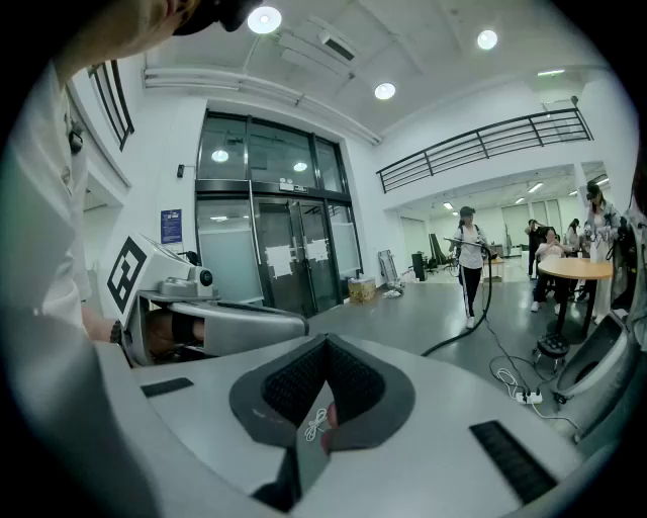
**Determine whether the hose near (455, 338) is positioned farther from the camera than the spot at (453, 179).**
no

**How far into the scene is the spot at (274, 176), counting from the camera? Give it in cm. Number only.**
275.5

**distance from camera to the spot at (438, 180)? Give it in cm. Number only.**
306.8

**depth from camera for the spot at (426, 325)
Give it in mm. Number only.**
1881

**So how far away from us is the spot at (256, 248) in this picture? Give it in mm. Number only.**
2400

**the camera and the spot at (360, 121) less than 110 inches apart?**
no

